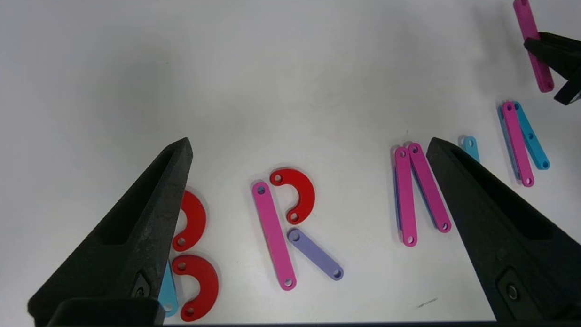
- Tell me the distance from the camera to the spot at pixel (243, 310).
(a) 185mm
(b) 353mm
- b
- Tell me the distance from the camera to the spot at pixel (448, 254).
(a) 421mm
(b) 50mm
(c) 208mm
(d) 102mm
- a
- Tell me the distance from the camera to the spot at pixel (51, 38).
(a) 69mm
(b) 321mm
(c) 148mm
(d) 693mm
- b
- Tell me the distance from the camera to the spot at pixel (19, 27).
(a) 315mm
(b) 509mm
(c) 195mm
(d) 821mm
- a
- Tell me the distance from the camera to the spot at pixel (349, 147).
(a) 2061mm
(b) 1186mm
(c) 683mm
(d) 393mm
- d
